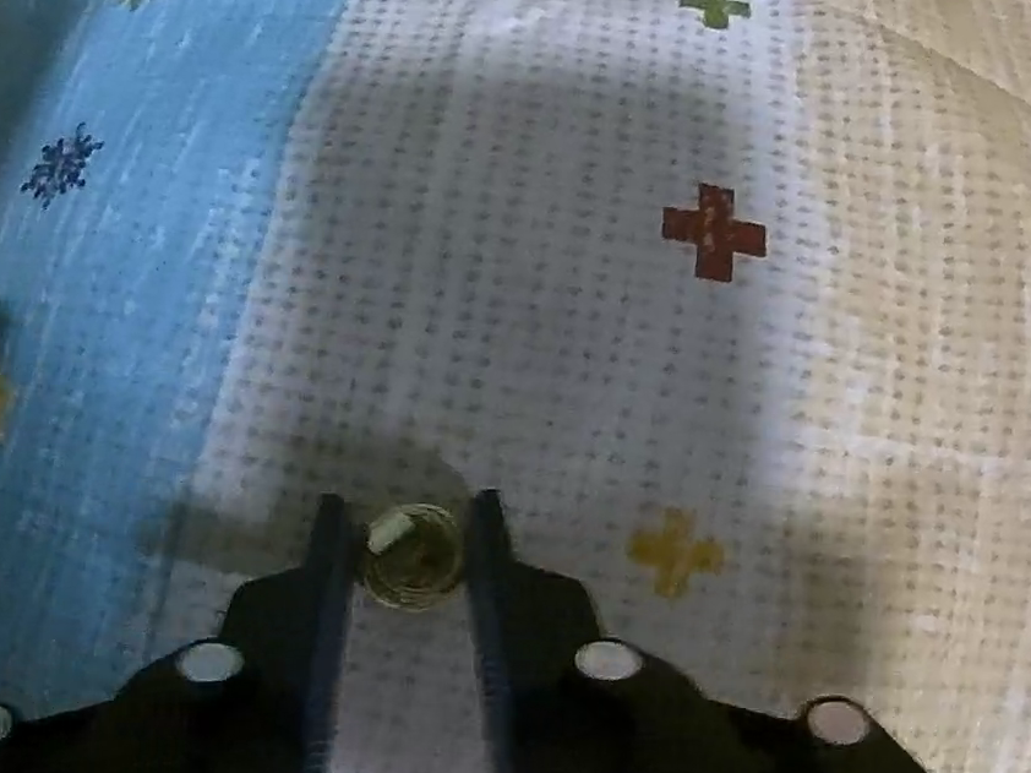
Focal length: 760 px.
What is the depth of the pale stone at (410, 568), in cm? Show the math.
True size ≈ 1.7 cm
Edge pixels: (410, 505), (410, 610)
Size in pixels = 610 − 505 = 105 px
Depth = focal length × true size / size in pixels = 760 × 1.7 / 105 = 12.3 cm
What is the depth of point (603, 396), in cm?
12.5
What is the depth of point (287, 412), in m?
0.131
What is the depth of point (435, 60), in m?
0.153
